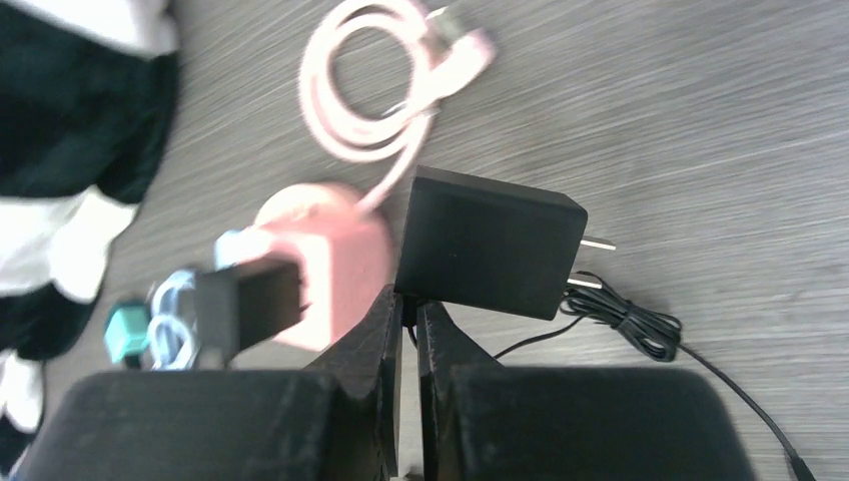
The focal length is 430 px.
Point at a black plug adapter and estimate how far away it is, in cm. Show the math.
Location: (494, 232)
Endpoints: (405, 228), (573, 261)
Apparent size = √((573 - 405)² + (261 - 228)²) = 171 px
True size ≈ 4.8 cm
Depth = focal length × true size / apparent size = 430 × 4.8 / 171 = 12.1 cm
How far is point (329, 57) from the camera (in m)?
0.289
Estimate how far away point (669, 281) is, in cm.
23.1
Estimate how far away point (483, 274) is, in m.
0.124
